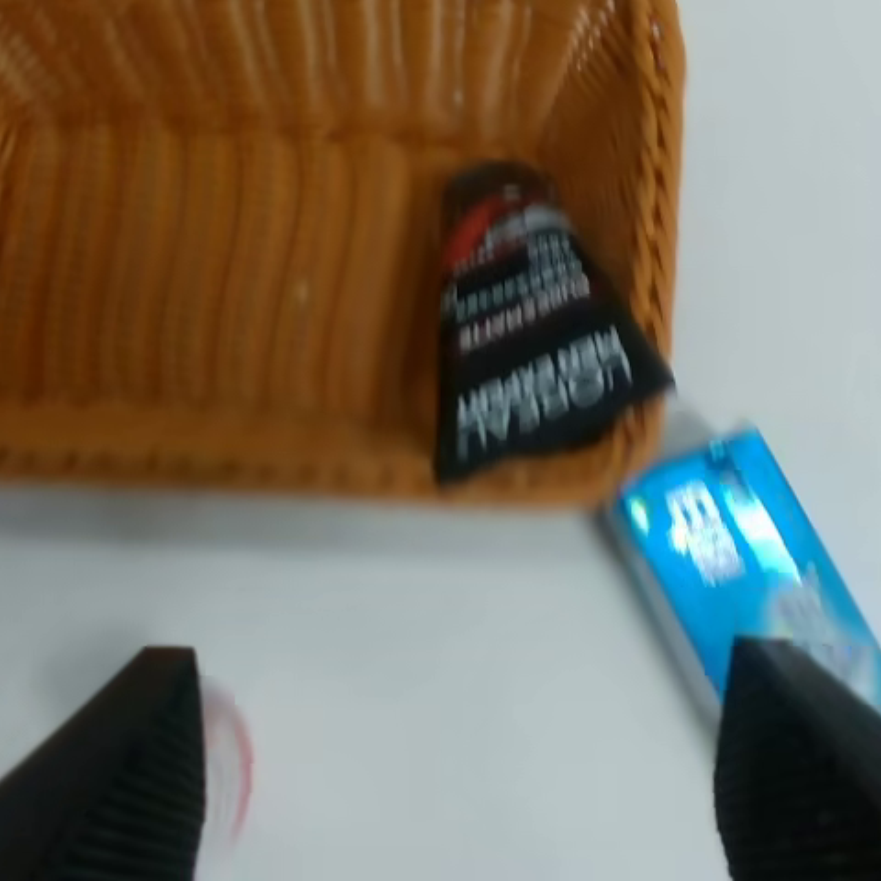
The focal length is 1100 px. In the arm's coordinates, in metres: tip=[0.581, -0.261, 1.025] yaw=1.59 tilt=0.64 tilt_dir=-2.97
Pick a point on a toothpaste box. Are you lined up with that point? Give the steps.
Toothpaste box: pixel (727, 558)
Going straight down, the gripper lands at: (540, 722)
Gap right in the picture ≈ 0.065 m
Gap up in the picture ≈ 0.054 m
Picture right, in the arm's axes = (cos(yaw), sin(yaw)) = (cos(1.59), sin(1.59)) = (-0.019, 1.000)
Picture up, in the arm's axes = (-sin(yaw), cos(yaw)) = (-1.000, -0.019)
Move = gap right · picture right + gap up · picture up = 0.065 · (-0.019, 1.000) + 0.054 · (-1.000, -0.019) = (-0.055, 0.064) m
Goal = tip + move = (0.581, -0.261) + (-0.055, 0.064) = (0.526, -0.197) m
Length of the move = √((-0.055)² + 0.064²) = 0.084 m
Lined up (within 0.02 m)? 0.084 ≥ 0.02, so no
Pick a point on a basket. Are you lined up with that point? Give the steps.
Basket: pixel (149, 219)
Going straight down, the gripper lands at: (540, 722)
Gap right in the picture ≈ -0.149 m
Gap up in the picture ≈ 0.196 m
Picture right, in the arm's axes = (cos(yaw), sin(yaw)) = (cos(1.59), sin(1.59)) = (-0.019, 1.000)
Picture up, in the arm's axes = (-sin(yaw), cos(yaw)) = (-1.000, -0.019)
Move = gap right · picture right + gap up · picture up = -0.149 · (-0.019, 1.000) + 0.196 · (-1.000, -0.019) = (-0.193, -0.153) m
Goal = tip + move = (0.581, -0.261) + (-0.193, -0.153) = (0.388, -0.414) m
Length of the move = √((-0.193)² + (-0.153)²) = 0.246 m
Lined up (within 0.02 m)? 0.246 ≥ 0.02, so no
